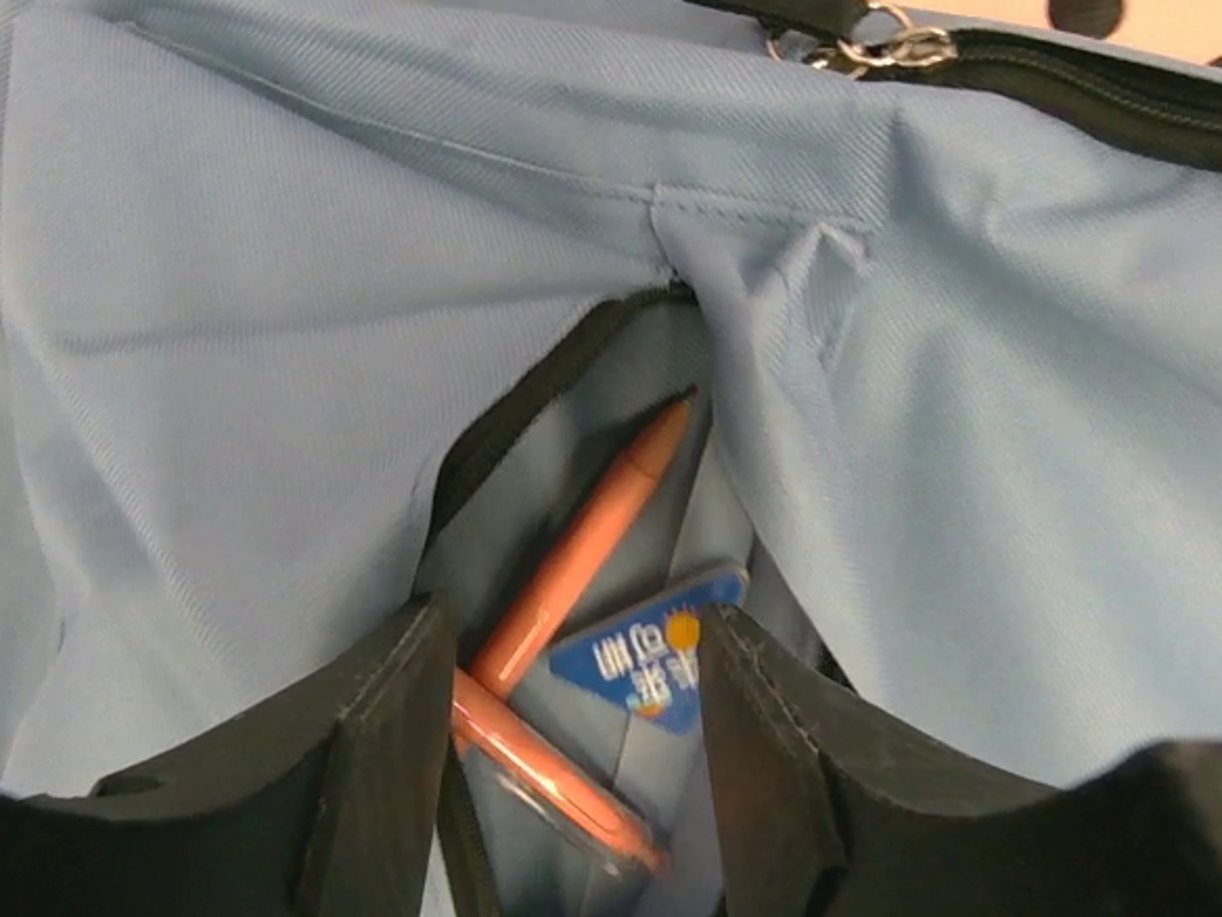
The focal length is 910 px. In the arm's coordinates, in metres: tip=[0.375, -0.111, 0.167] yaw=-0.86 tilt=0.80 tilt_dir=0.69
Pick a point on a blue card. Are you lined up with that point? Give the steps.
Blue card: pixel (653, 654)
Going straight down, the gripper lands at: (569, 566)
Offset right in the picture ≈ 0.019 m
Offset up in the picture ≈ -0.021 m
Picture right, in the arm's axes = (cos(yaw), sin(yaw)) = (cos(-0.86), sin(-0.86)) = (0.652, -0.758)
Picture up, in the arm's axes = (-sin(yaw), cos(yaw)) = (0.758, 0.652)
Move = offset right × picture right + offset up × picture up = 0.019 × (0.652, -0.758) + (-0.021) × (0.758, 0.652) = (-0.004, -0.028) m
Goal = tip + move = (0.375, -0.111) + (-0.004, -0.028) = (0.371, -0.139) m
Length of the move = √((-0.004)² + (-0.028)²) = 0.028 m
Lined up (within 0.02 m)? 0.028 ≥ 0.02, so no
